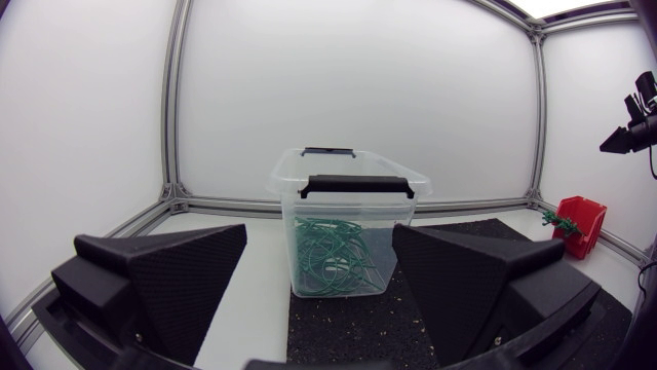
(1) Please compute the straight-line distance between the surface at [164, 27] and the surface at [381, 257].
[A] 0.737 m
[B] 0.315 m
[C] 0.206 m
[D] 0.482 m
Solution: A
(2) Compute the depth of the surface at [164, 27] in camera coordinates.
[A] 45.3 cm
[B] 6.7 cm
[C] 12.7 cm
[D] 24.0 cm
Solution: A
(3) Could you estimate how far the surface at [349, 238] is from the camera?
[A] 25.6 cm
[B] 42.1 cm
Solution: A
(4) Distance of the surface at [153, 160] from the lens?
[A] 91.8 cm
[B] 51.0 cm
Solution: B
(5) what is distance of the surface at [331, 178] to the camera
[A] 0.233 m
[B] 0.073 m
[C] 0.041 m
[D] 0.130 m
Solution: A
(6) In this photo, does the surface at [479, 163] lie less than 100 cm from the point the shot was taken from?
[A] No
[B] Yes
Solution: B
